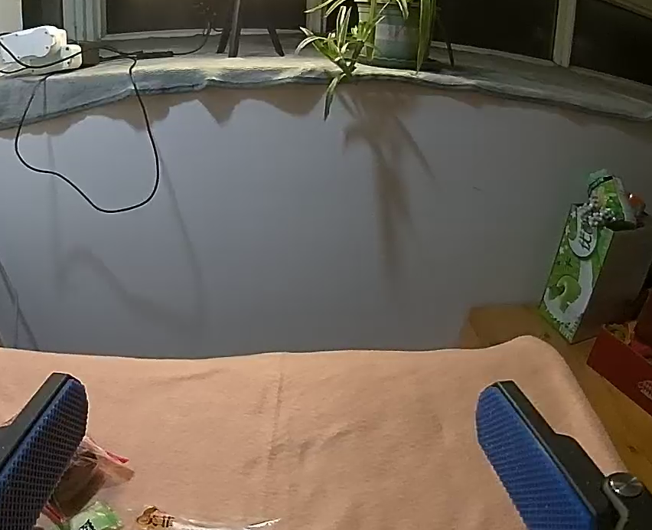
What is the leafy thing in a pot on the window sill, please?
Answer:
A potted plant
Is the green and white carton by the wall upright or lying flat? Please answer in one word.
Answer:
Upright
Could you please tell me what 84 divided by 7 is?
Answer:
84 divided by 7 is 12.
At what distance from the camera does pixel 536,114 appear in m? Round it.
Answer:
Roughly 0.72 m.
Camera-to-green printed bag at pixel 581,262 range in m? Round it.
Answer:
Roughly 0.77 m.
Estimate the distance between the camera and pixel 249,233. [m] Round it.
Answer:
Roughly 0.77 m.
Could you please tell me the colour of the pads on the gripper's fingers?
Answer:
Blue
